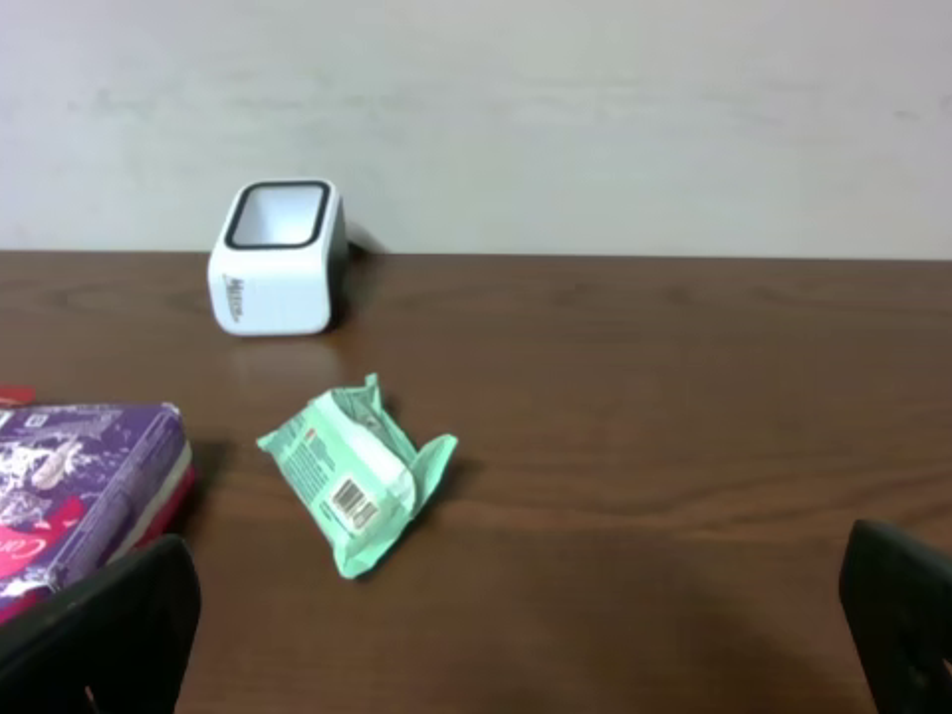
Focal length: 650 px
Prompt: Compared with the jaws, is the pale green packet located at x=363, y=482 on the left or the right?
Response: Left

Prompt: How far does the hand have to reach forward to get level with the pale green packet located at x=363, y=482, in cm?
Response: 18.0 cm

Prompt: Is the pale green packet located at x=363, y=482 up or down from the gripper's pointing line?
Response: Down

